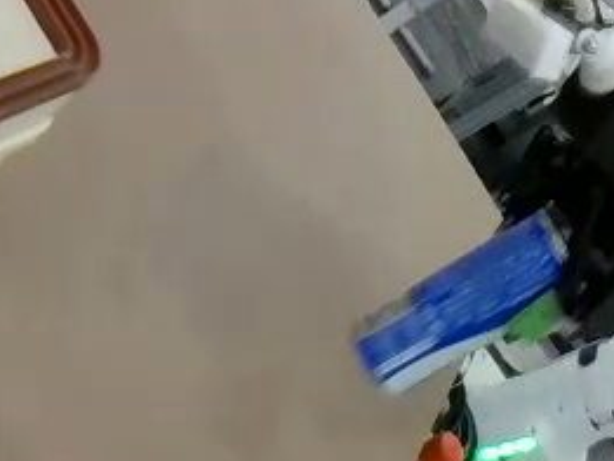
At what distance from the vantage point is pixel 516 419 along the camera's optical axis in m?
0.978

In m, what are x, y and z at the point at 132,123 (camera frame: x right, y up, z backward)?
(-0.129, 0.080, -0.618)

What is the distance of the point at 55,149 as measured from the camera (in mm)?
547

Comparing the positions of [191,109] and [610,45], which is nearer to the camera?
[610,45]

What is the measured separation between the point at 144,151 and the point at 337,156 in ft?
0.857

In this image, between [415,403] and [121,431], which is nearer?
[121,431]

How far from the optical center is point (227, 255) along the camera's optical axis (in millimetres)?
637

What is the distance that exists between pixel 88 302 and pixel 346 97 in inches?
18.12

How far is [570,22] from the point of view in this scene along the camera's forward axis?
38.2cm

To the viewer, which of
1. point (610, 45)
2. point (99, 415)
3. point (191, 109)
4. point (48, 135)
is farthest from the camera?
point (191, 109)

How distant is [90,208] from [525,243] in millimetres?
281

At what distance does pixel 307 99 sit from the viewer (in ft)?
2.731

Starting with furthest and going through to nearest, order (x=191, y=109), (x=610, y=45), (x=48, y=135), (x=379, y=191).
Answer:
(x=379, y=191) → (x=191, y=109) → (x=48, y=135) → (x=610, y=45)

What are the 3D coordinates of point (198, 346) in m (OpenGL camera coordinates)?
(-0.075, -0.078, -0.572)

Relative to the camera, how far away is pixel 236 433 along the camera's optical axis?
56.0 centimetres

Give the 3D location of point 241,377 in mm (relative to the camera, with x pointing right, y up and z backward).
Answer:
(-48, -102, -590)

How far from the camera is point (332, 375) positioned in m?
0.671

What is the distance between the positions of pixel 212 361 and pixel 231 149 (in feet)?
0.648

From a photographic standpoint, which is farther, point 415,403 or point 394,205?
point 394,205

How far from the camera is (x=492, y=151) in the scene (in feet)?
10.059

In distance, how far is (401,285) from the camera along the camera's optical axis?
81.6cm

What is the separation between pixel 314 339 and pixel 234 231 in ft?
0.353

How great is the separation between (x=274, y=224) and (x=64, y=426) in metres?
0.288
